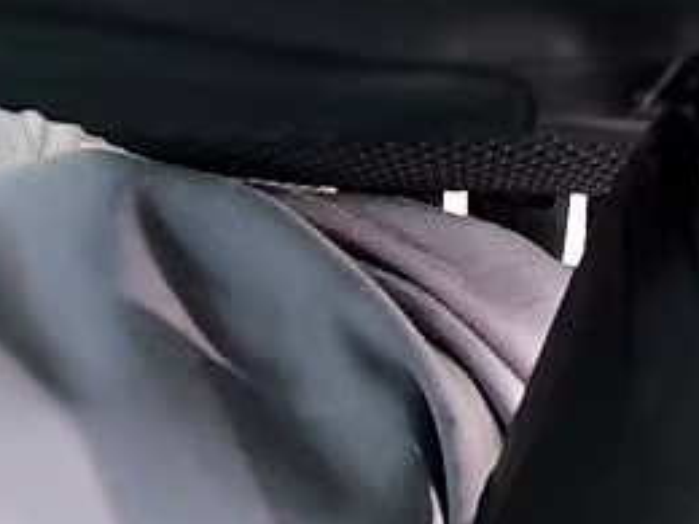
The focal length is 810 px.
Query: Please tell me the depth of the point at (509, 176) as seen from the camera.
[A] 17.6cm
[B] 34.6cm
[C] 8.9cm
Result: [C] 8.9cm
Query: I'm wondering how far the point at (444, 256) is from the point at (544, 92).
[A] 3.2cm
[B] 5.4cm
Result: [A] 3.2cm
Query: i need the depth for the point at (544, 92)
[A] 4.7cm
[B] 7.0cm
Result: [B] 7.0cm
